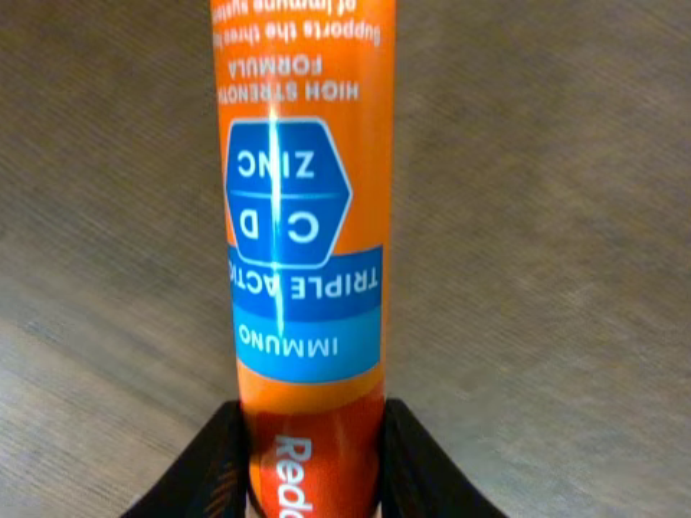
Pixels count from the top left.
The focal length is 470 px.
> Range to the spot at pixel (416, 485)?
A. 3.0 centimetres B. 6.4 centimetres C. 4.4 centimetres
B
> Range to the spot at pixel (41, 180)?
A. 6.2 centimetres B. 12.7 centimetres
B
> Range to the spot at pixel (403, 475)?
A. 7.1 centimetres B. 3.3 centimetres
A
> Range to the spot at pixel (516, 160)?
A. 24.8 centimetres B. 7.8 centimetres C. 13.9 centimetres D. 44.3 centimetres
C
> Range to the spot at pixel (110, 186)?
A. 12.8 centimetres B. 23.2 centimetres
A
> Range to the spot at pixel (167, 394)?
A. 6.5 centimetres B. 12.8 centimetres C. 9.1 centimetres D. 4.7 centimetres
B
